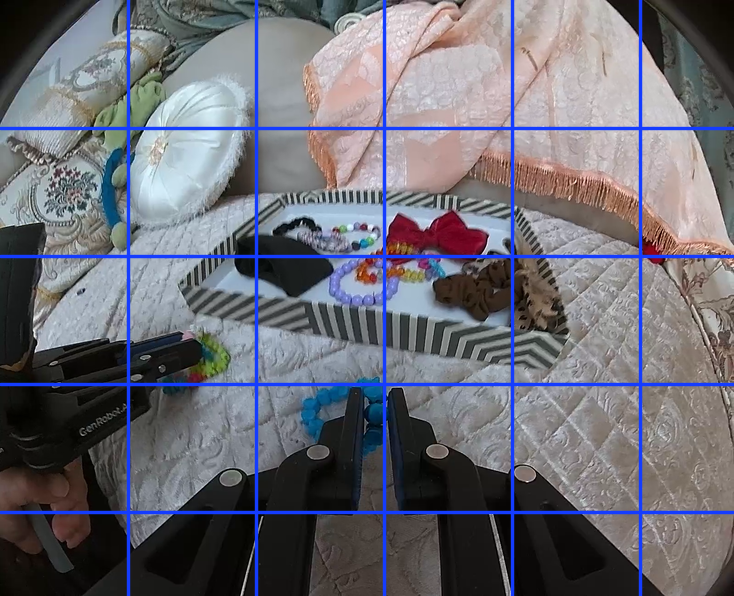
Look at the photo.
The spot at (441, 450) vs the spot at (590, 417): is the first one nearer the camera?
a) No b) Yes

b

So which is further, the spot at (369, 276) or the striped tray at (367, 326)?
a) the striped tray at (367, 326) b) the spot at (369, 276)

b

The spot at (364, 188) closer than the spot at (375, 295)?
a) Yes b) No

b

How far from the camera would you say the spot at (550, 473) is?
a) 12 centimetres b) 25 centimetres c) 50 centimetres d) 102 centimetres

a

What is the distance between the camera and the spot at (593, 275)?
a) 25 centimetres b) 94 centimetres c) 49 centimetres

a

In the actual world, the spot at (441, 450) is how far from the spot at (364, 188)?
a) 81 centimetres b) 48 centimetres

b

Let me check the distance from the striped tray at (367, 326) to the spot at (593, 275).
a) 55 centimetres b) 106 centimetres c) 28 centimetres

c

